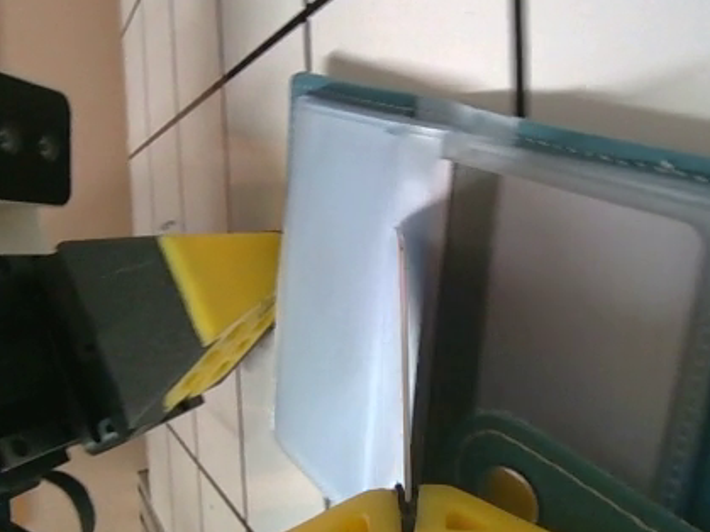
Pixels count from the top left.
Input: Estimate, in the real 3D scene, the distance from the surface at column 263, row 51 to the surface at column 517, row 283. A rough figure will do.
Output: Around 7 in.
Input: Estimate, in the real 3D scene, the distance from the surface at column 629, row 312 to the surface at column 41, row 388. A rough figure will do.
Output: Around 7 in.
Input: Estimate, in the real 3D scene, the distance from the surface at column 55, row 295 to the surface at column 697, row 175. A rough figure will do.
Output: Around 8 in.
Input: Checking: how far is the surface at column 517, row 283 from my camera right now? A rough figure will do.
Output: Around 4 in.
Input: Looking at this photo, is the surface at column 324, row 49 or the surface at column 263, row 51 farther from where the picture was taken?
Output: The surface at column 263, row 51.
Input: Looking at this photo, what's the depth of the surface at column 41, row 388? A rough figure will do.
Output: Around 8 in.
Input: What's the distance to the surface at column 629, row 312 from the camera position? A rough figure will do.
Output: Around 3 in.
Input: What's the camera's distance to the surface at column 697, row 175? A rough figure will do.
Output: Around 3 in.
